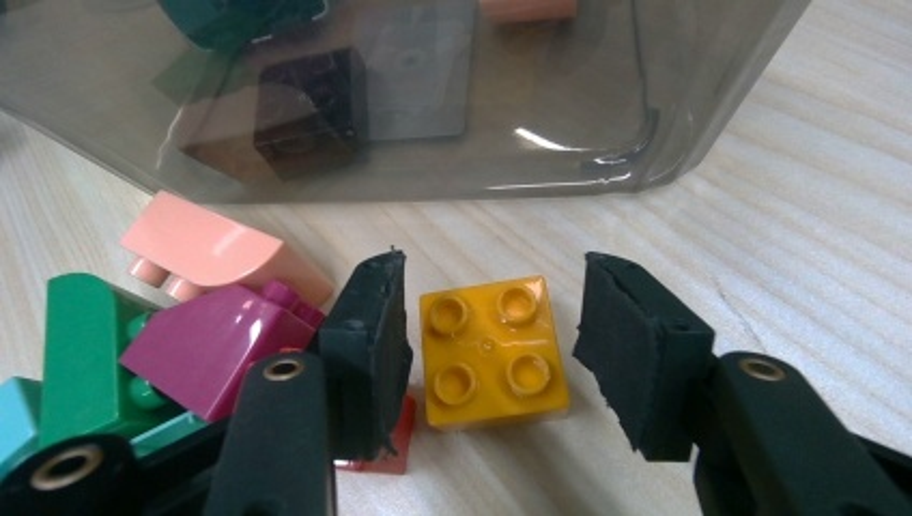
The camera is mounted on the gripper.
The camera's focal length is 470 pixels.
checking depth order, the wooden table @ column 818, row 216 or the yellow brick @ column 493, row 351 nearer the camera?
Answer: the yellow brick
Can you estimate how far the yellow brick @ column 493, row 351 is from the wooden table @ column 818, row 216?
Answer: 10.3 centimeters
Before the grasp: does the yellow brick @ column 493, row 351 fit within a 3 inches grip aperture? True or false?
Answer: true
